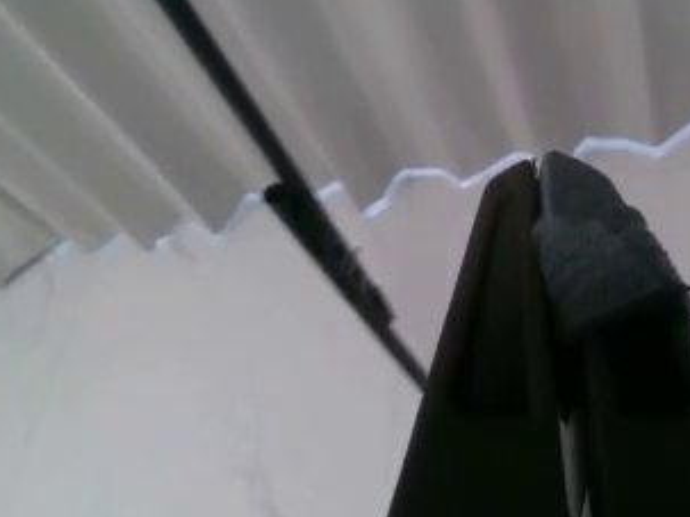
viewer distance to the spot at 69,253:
77 in
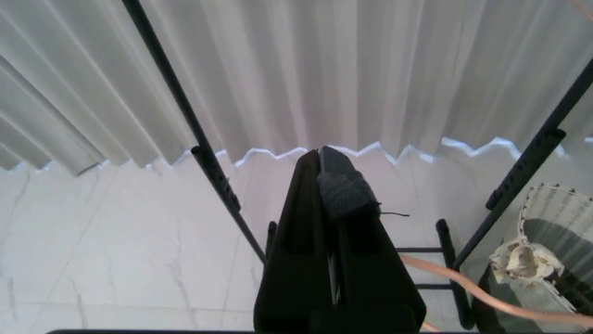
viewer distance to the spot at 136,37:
44 in
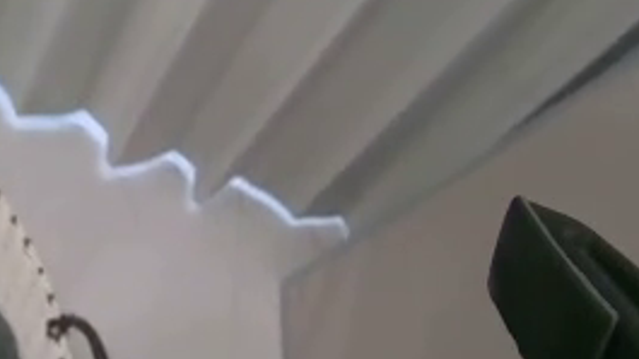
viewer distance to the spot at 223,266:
62 in
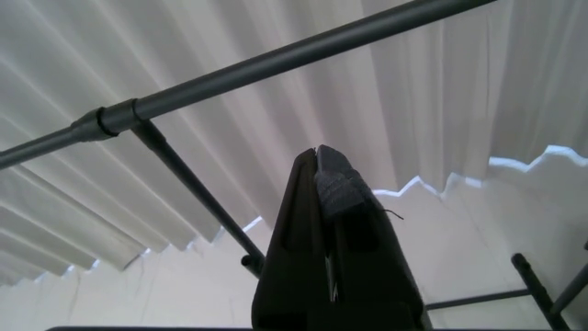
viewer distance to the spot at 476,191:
52 in
